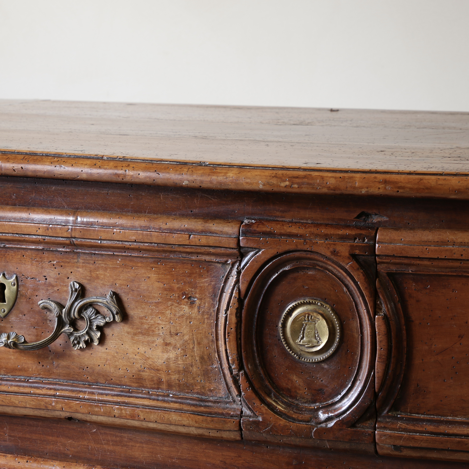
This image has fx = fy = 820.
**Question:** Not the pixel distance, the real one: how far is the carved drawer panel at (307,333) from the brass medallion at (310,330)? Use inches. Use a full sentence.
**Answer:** Going straight from the carved drawer panel at (307,333) to the brass medallion at (310,330) covers 0.1 in.

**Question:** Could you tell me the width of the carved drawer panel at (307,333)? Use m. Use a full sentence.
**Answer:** The carved drawer panel at (307,333) is roughly 0.103 m across.

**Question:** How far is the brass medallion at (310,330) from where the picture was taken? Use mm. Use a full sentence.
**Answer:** The range from the camera to the brass medallion at (310,330) is 638 mm.

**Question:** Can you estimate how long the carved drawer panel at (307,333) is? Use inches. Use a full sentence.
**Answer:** In the real world, the longest dimension of the carved drawer panel at (307,333) is about 6.8 in.

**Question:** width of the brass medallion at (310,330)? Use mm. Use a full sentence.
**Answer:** Side to side, the width of the brass medallion at (310,330) is about 49 mm.

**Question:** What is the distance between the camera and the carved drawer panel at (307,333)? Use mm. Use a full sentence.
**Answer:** In camera coordinates, the carved drawer panel at (307,333) has a depth of 638 mm.

